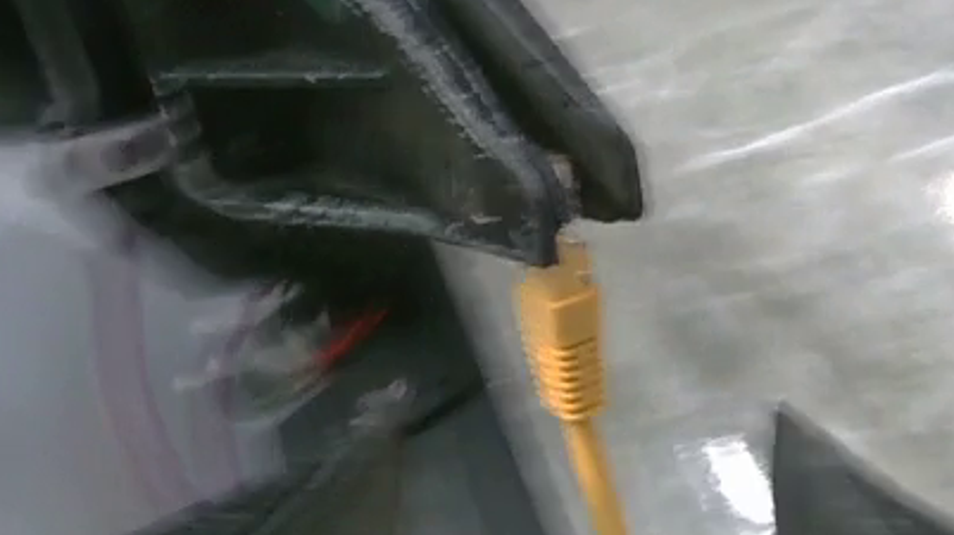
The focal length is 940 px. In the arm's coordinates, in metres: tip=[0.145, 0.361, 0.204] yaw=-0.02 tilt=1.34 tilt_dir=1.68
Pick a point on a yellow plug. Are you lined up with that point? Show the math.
Yellow plug: pixel (557, 298)
Going straight down, the gripper lands at: (581, 432)
Offset right in the image ≈ 0.005 m (measured in the arm's xy plane; from this camera angle, the point appears left of the landing spot)
Offset up in the image ≈ 0.016 m
Image right, in the arm's axes = (cos(yaw), sin(yaw)) = (cos(-0.02), sin(-0.02)) = (1.000, -0.020)
Image up, in the arm's axes = (-sin(yaw), cos(yaw)) = (0.020, 1.000)
Move = offset right × image right + offset up × image up = 0.005 × (1.000, -0.020) + 0.016 × (0.020, 1.000) = (0.005, 0.016) m
Target = tip + move = (0.145, 0.361) + (0.005, 0.016) = (0.150, 0.377) m
Length of the move = √(0.005² + 0.016²) = 0.017 m
Lined up (within 0.02 m)? 0.017 < 0.02, so yes
